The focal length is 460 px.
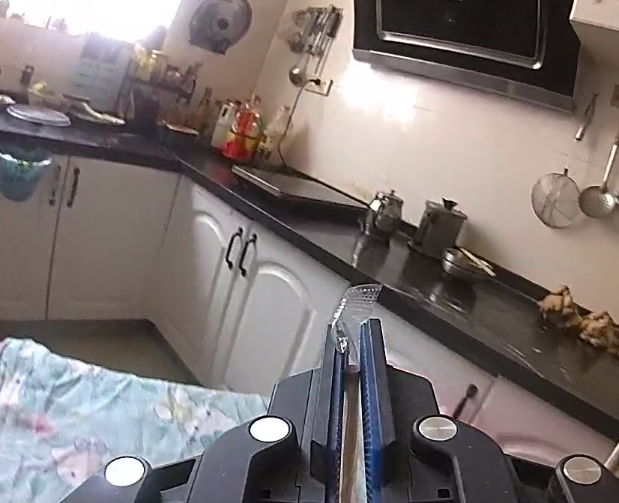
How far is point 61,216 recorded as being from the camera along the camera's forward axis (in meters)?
1.32

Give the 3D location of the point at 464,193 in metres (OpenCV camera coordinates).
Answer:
(0.497, -0.187, 1.423)

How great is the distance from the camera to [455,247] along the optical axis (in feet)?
4.48

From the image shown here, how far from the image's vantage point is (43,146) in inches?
46.69

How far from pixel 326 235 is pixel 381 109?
2.372 ft

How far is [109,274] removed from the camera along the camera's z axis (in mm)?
1532

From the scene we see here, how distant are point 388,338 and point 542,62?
89.0cm

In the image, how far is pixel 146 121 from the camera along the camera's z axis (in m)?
1.78

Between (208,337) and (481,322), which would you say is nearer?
(481,322)

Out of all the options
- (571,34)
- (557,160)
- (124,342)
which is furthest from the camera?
(124,342)

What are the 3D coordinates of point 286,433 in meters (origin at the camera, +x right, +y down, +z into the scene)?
(-0.004, 0.032, 0.078)

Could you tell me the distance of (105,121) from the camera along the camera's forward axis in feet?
5.30

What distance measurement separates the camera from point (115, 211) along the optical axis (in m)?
1.45

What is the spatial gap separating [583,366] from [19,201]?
1535 mm

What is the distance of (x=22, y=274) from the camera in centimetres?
129.7

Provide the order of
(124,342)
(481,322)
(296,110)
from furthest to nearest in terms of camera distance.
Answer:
1. (296,110)
2. (124,342)
3. (481,322)

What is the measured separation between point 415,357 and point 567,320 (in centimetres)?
44.7

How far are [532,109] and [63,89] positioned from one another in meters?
1.74

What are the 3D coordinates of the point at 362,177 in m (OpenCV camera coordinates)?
(0.197, -0.279, 1.717)

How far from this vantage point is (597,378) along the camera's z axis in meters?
0.76

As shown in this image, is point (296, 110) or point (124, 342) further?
point (296, 110)

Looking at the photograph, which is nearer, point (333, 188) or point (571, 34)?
point (571, 34)

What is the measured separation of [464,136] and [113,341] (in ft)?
4.63
